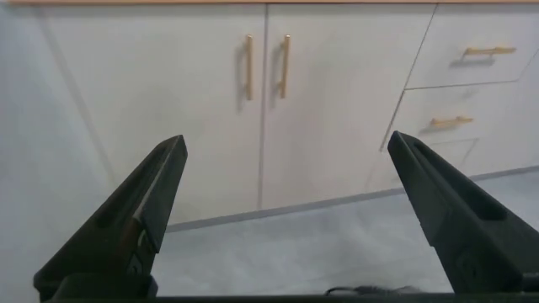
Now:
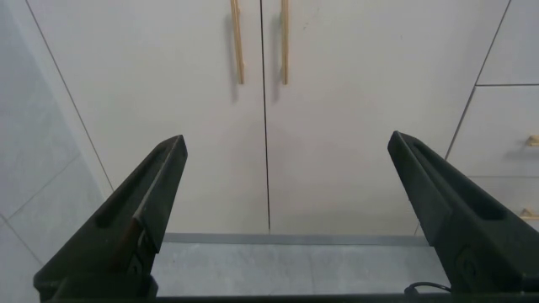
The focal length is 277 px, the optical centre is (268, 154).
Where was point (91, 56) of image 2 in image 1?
[113, 85]
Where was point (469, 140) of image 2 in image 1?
[399, 123]
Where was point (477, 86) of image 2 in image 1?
[405, 90]
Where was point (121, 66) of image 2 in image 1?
[142, 91]
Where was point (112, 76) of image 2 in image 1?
[132, 100]
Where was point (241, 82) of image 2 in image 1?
[248, 99]
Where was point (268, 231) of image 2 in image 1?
[262, 208]
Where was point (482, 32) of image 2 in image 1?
[409, 55]
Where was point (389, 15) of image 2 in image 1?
[354, 46]
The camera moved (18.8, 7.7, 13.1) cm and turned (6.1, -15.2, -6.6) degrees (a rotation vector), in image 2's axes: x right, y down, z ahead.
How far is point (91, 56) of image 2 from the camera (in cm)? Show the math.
In image 1: (113, 85)
Lens distortion: small
With the camera's turn undone = (113, 85) rotated by (-6.1, 15.2, 6.6) degrees = (207, 110)
Parallax in x = 207 - 91 = 116 px
Pixels from centre = 207 - 268 = -61 px
Depth = (focal length * move right - pixels from centre * move ahead) / parallax = (277 * 18.8 - (-61) * 13.1) / 116 = (5207.6 - (-799.1)) / 116 = 6006.7 / 116 = 51.8 cm
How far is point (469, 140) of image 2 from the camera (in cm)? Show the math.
In image 1: (399, 123)
Lens distortion: small
With the camera's turn undone = (399, 123) rotated by (-6.1, 15.2, 6.6) degrees = (505, 173)
Parallax in x = 505 - 469 = 36 px
Pixels from centre = 505 - 268 = 237 px
Depth = (focal length * move right - pixels from centre * move ahead) / parallax = (277 * 18.8 - 237 * 13.1) / 36 = (5207.6 - 3104.7) / 36 = 2102.9 / 36 = 58.4 cm
